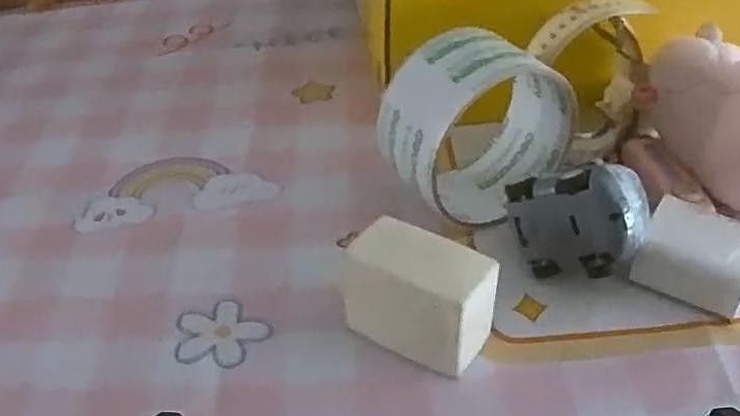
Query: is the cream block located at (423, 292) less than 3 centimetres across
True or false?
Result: false
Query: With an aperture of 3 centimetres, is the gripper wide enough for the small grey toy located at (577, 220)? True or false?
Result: false
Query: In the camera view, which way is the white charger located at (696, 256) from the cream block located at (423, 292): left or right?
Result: right
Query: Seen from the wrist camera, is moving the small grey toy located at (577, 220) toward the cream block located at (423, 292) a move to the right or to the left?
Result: left
